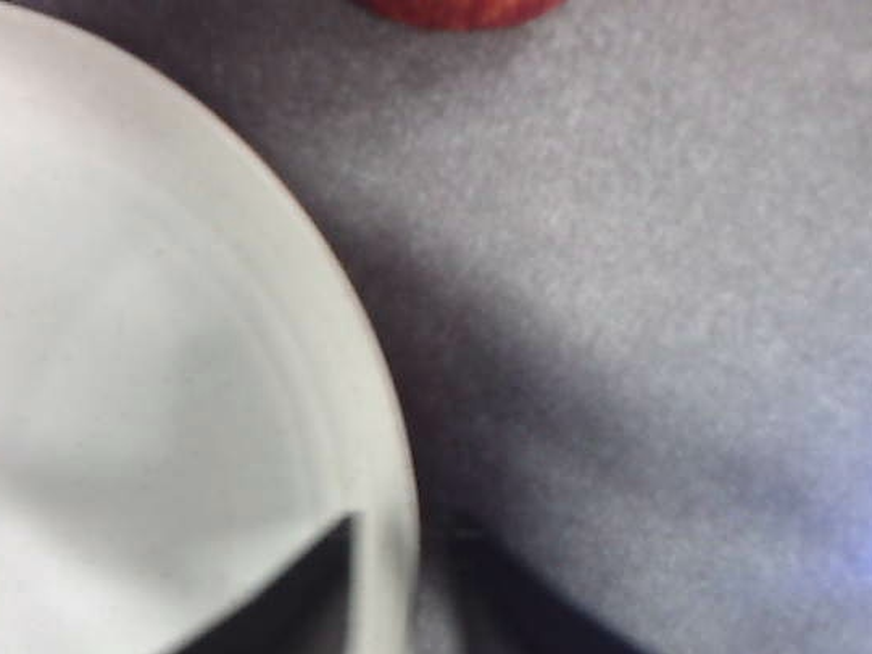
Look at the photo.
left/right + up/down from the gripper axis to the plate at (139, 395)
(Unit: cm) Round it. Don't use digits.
left: five centimetres, up: two centimetres
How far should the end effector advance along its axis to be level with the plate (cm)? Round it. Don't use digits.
two centimetres
